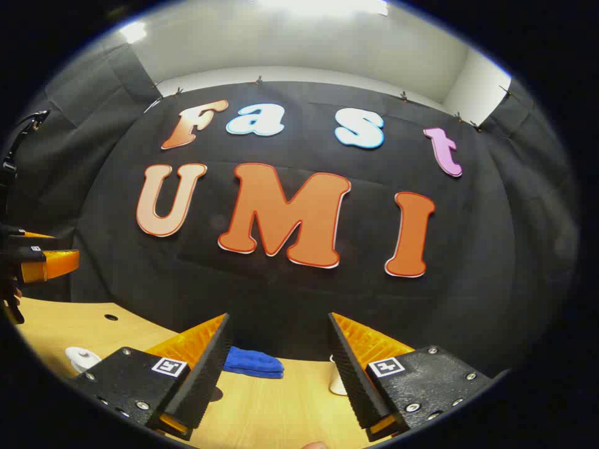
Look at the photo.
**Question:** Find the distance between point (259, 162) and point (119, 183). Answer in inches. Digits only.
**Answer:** 24.5

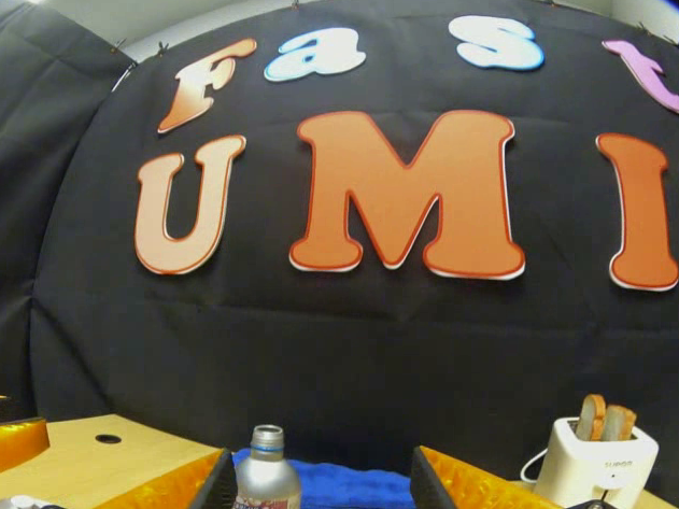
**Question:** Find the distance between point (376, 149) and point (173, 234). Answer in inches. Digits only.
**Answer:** 15.6

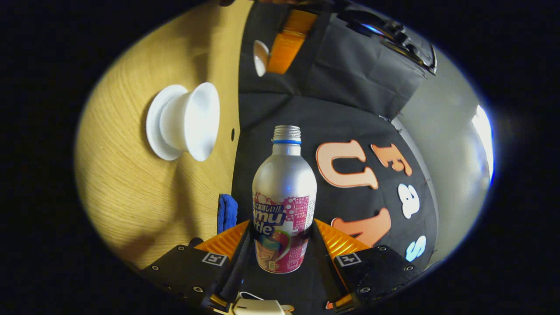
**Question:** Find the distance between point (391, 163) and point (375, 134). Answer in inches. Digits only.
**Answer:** 10.0

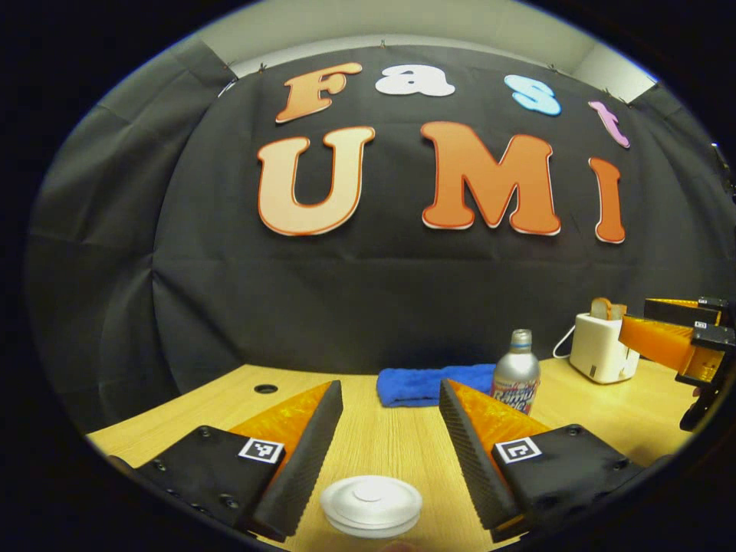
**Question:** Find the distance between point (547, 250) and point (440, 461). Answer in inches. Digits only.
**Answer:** 21.9

